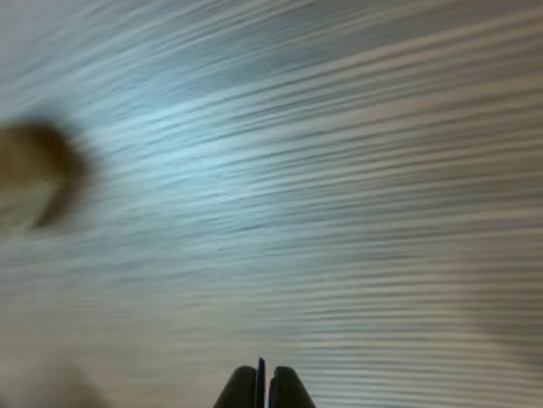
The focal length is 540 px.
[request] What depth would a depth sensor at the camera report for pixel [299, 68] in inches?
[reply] 5.2 inches
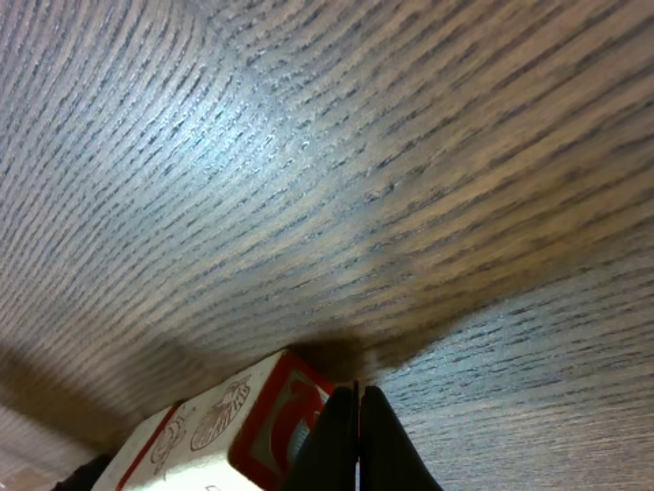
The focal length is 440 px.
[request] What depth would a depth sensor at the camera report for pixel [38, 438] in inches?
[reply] 8.6 inches
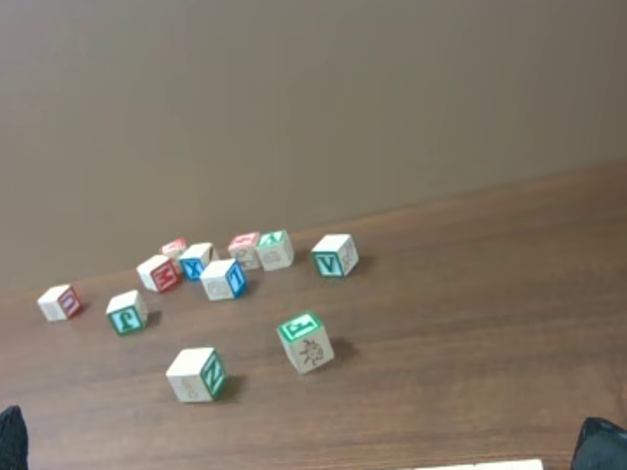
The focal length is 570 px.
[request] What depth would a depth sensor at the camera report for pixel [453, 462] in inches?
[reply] 12.3 inches
